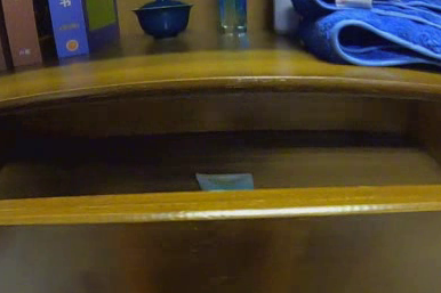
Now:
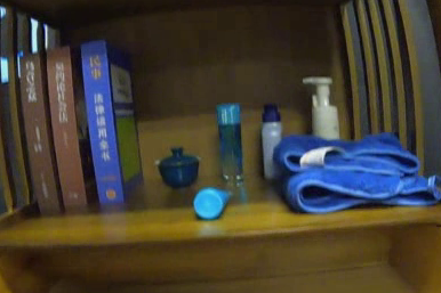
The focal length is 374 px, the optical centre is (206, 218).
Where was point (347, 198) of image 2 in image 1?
[401, 53]
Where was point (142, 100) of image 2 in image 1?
out of view
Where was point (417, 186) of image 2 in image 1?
out of view
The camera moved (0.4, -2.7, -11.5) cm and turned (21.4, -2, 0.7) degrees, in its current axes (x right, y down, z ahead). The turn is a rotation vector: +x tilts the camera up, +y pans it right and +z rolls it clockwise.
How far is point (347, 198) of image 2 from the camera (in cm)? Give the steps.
Match in image 1: (401, 53)
Lens distortion: too large to triangulate
Depth: about 36.5 cm
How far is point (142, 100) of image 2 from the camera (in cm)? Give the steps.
Match in image 1: out of view, so can't triangulate
Depth: about 68.1 cm
